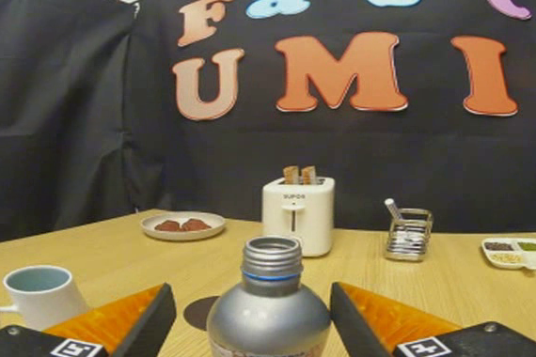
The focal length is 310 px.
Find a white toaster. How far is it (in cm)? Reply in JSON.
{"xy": [297, 205], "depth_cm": 53.0}
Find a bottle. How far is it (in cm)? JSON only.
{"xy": [268, 318], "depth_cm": 13.5}
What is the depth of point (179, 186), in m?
1.148
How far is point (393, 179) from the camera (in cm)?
77.3
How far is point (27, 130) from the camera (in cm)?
78.8
